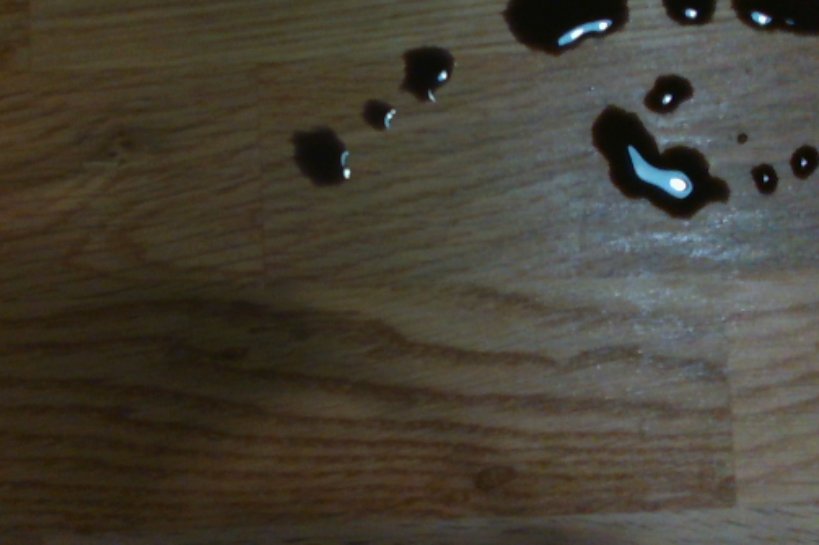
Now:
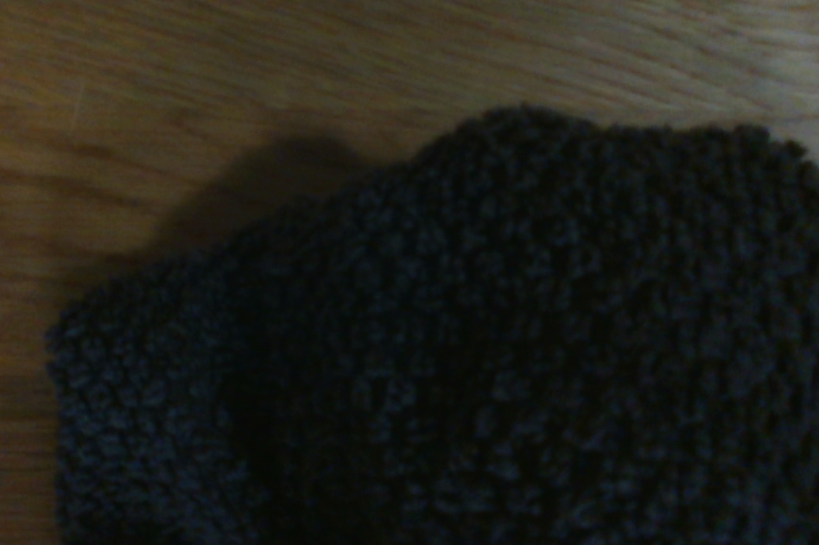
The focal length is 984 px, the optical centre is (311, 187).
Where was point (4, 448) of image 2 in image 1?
out of view
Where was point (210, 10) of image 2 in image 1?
out of view
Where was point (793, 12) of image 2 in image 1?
out of view
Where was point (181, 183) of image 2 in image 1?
out of view
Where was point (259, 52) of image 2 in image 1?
out of view
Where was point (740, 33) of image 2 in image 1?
out of view
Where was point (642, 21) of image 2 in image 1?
out of view
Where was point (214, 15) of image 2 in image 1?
out of view
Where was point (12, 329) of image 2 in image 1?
out of view
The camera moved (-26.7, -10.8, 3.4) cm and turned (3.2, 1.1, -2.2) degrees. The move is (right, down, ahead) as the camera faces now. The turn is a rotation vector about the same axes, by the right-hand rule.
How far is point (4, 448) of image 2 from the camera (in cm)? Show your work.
In image 1: out of view, so can't triangulate
Depth ≈ 17.3 cm
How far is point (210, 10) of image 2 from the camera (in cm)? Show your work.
In image 1: out of view, so can't triangulate
Depth ≈ 17.9 cm
